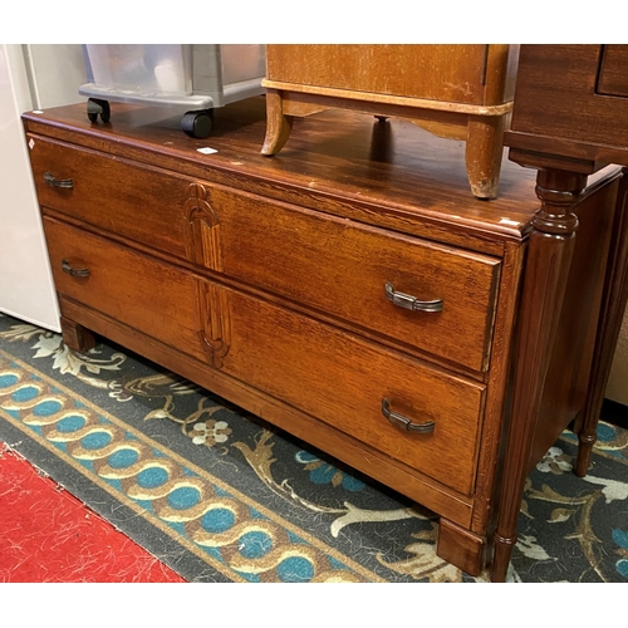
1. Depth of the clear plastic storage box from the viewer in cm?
About 219 centimeters
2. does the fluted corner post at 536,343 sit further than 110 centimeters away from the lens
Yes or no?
Yes
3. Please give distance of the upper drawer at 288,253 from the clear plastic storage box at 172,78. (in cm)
About 50 centimeters
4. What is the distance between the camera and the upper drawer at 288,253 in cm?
About 198 centimeters
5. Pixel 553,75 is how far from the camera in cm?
About 154 centimeters
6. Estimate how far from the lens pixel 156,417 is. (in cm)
About 243 centimeters
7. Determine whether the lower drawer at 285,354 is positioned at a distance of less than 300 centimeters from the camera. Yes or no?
Yes
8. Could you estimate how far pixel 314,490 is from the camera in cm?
About 219 centimeters
